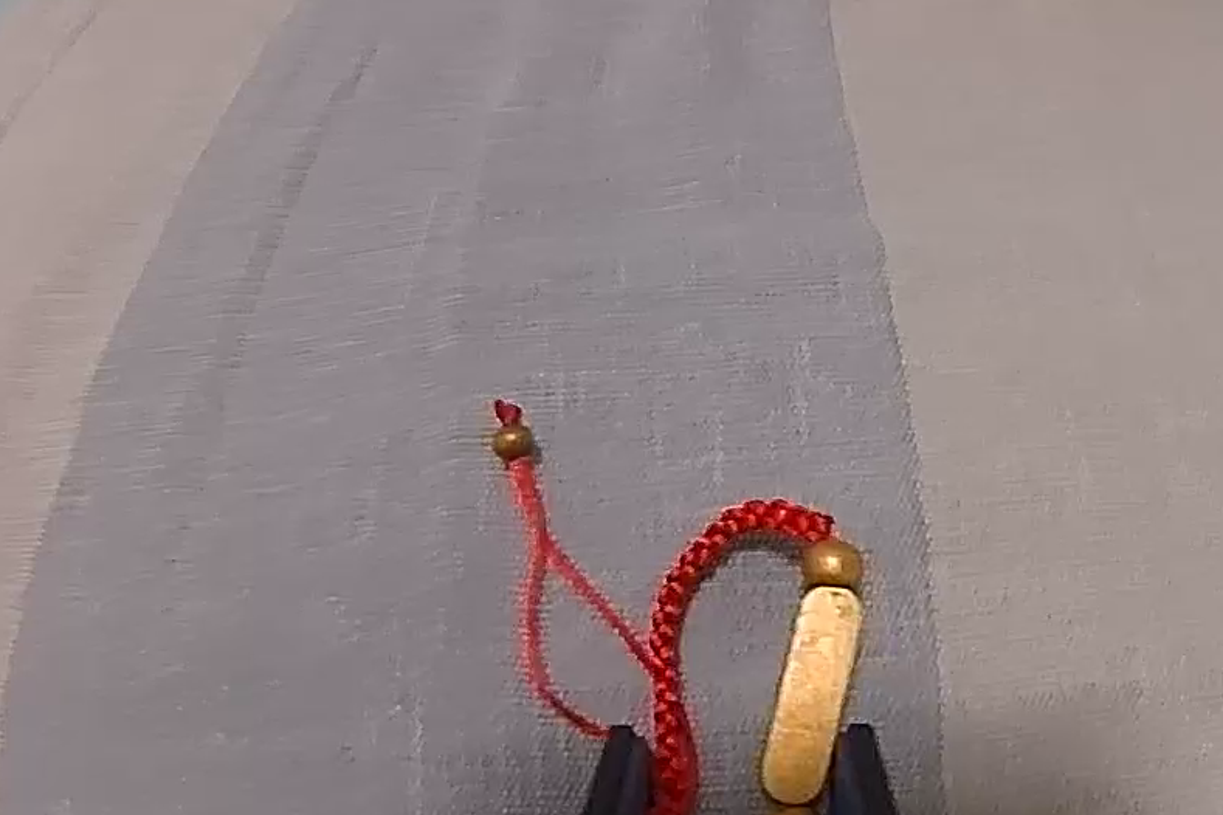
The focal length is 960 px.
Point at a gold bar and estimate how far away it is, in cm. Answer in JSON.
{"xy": [822, 651], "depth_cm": 12.6}
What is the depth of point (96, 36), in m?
0.21
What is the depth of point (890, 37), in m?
0.20
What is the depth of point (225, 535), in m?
0.14
